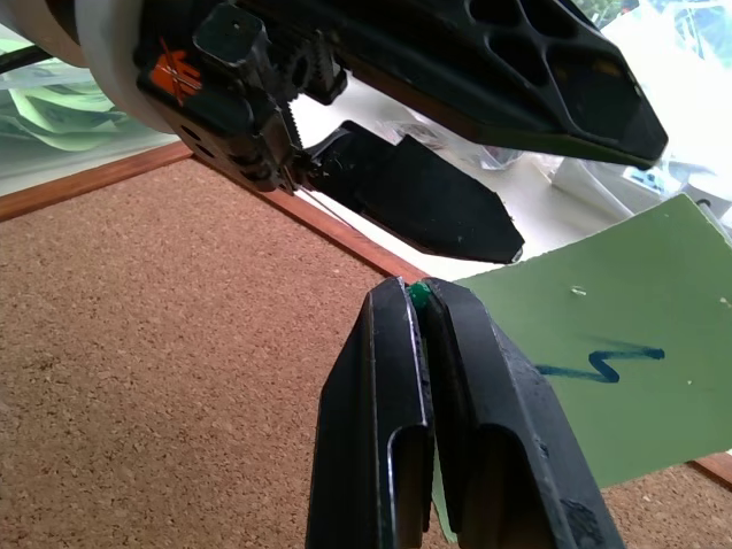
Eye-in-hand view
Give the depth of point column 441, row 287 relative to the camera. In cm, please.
9.0 cm

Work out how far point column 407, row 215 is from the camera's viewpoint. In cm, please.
12.2 cm

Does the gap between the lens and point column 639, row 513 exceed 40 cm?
no

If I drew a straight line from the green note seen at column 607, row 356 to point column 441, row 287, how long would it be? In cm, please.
4.7 cm

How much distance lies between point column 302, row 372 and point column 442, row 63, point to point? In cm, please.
14.8 cm

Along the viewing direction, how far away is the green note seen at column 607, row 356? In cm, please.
10.6 cm

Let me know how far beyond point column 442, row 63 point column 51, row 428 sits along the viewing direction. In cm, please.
7.3 cm

